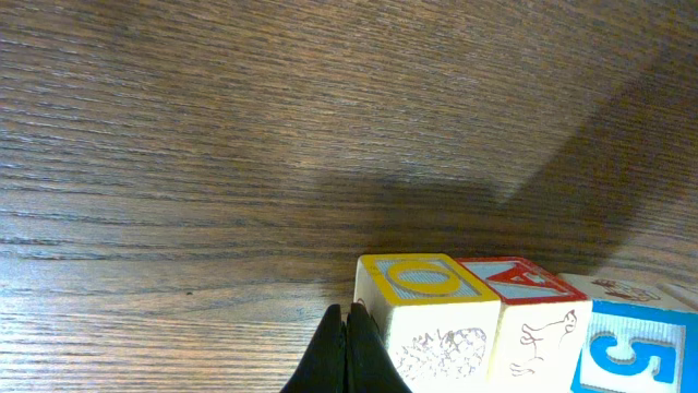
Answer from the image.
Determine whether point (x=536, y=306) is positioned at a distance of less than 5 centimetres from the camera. no
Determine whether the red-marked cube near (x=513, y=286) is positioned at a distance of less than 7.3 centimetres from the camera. no
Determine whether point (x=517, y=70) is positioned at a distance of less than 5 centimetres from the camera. no
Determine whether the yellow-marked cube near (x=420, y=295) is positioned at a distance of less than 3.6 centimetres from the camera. no
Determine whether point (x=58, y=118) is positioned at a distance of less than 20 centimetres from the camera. yes
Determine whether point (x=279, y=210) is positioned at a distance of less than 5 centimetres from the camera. no
